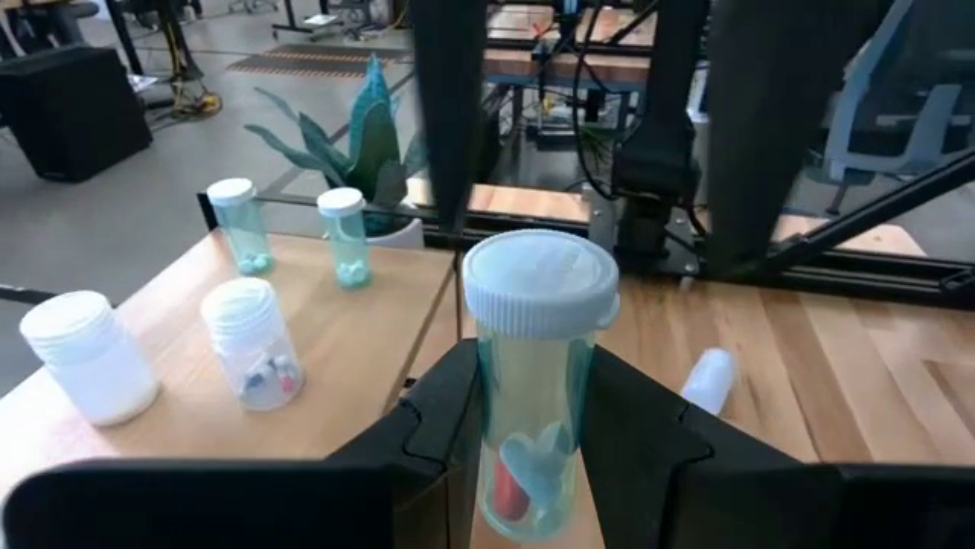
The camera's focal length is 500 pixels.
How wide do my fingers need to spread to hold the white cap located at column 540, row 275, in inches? about 1.1 inches
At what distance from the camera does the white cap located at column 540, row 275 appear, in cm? about 8.8 centimeters
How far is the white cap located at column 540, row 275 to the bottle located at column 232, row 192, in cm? about 28.8 centimeters
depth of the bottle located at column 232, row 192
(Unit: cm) about 31.2 centimeters
